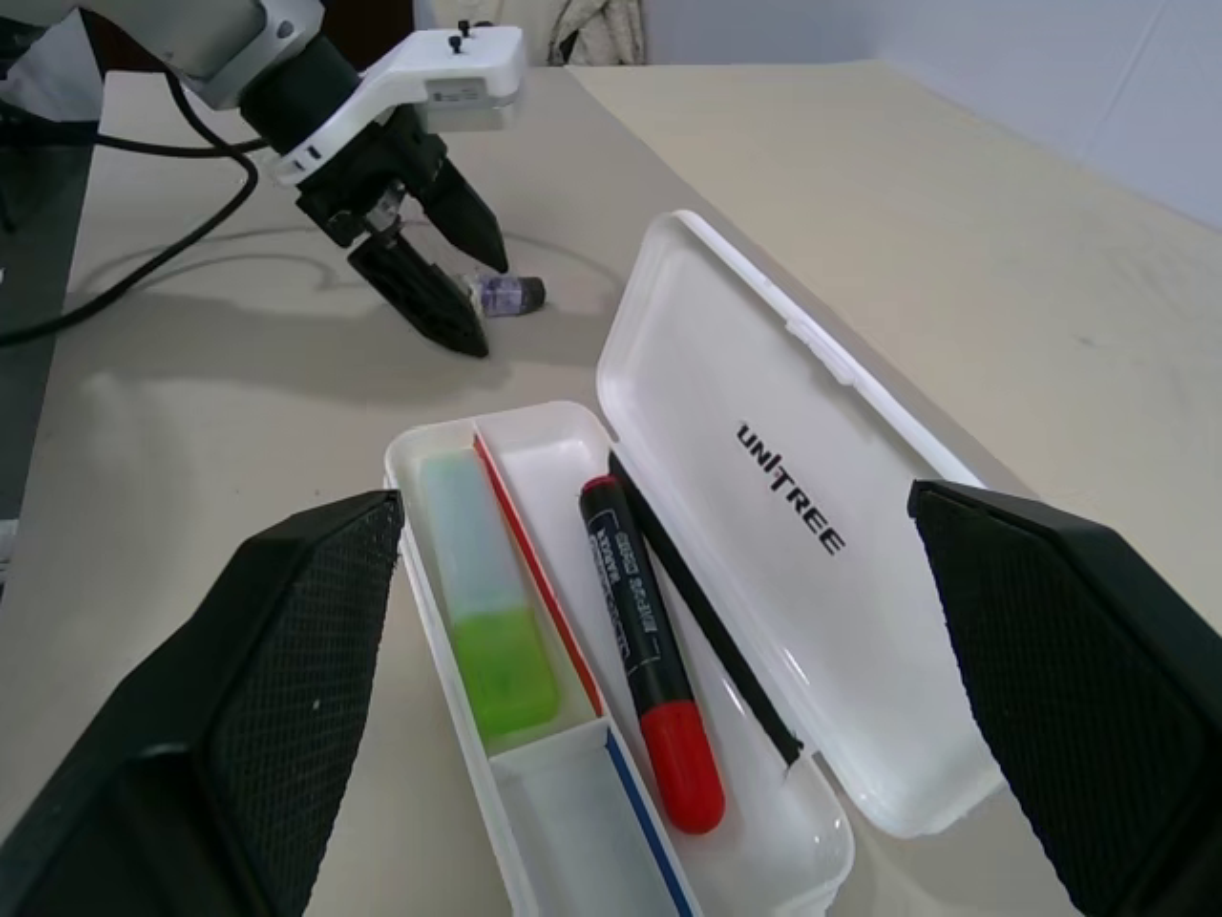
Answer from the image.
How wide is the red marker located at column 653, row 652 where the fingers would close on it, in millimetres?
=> 17 mm, roughly.
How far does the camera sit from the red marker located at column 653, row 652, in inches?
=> Maybe 9.3 in.
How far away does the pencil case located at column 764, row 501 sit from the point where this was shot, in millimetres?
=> It's roughly 249 mm from the lens.
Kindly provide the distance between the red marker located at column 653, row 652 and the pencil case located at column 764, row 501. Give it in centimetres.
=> 6.1 cm
